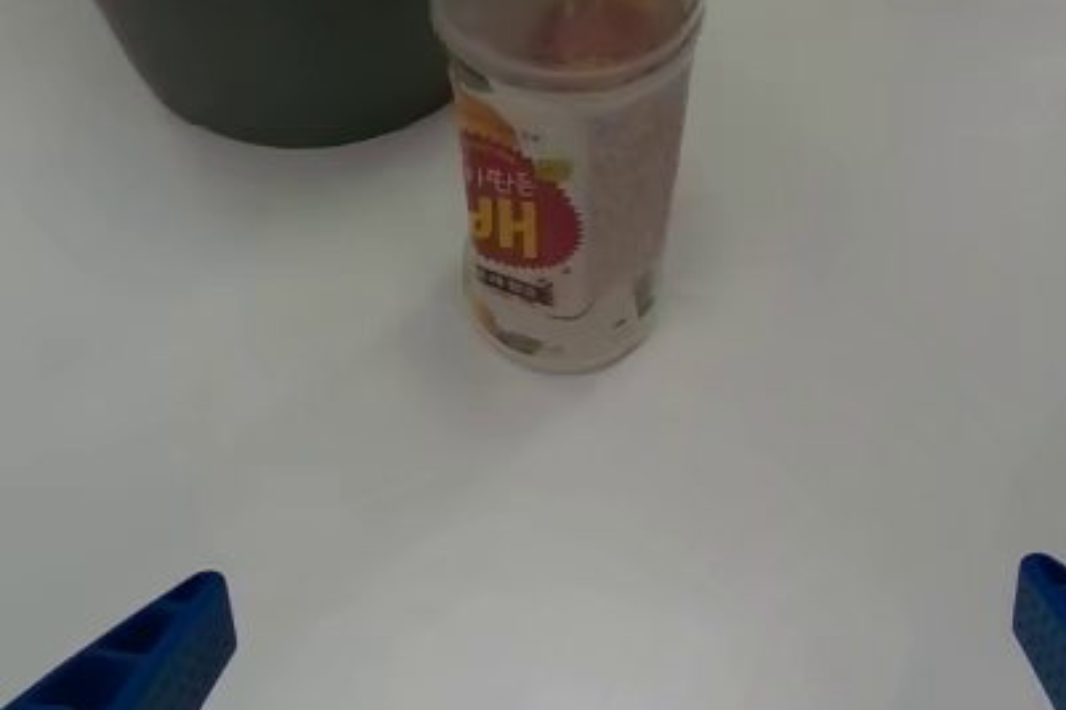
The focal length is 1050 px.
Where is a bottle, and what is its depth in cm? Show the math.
Position in the image: (564, 43)
Opposite edges: (432, 5), (692, 47)
Size in the image = √((692 − 432)² + (47 − 5)²) = 263 px
Physical size ≈ 6.2 cm
Depth = focal length × physical size / size in the image = 1050 × 6.2 / 263 = 24.8 cm
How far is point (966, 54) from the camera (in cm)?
44.7
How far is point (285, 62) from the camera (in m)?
0.364
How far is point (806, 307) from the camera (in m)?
0.379
